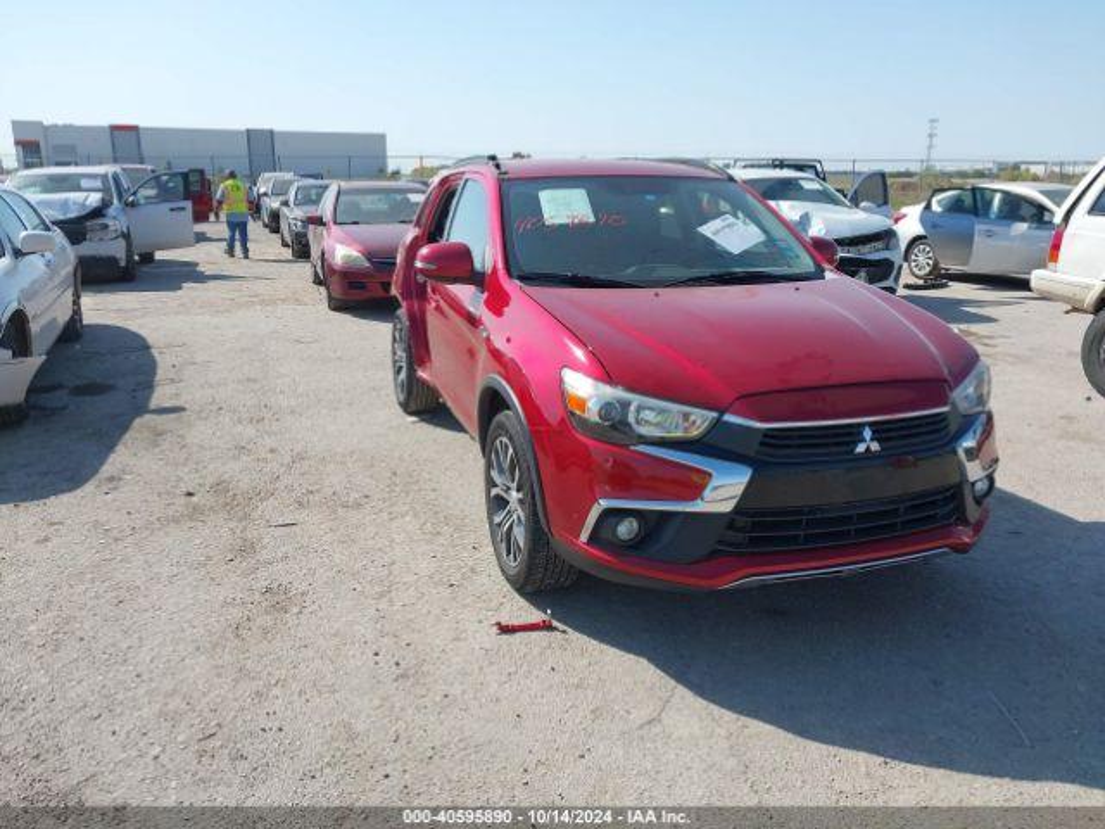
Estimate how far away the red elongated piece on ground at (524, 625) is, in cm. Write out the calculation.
Opposite edges: (495, 629), (554, 624)
True size ≈ 23.0 cm
Size in pixels = √((554 - 495)² + (629 - 624)²) = 59 px
Focal length ≈ 900 px
Depth = focal length × true size / size in pixels = 900 × 23.0 / 59 = 350.8 cm
